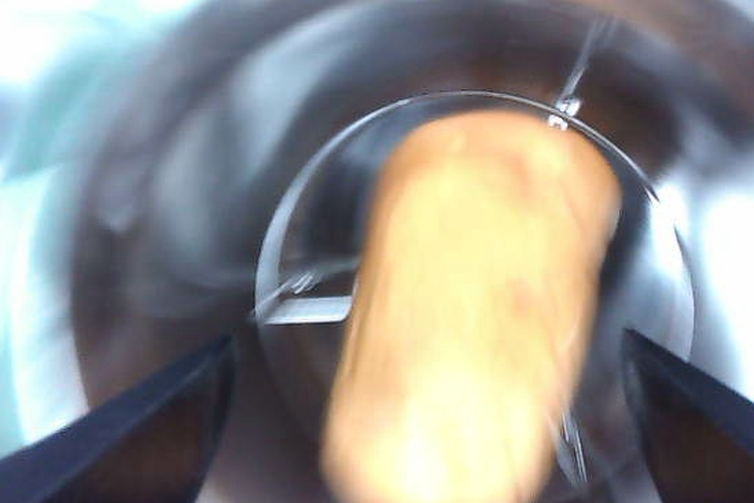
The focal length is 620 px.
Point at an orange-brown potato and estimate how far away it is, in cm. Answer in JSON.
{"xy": [466, 318], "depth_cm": 11.2}
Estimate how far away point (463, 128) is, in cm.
11.9
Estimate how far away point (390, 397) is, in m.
0.114
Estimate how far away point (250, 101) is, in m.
0.129
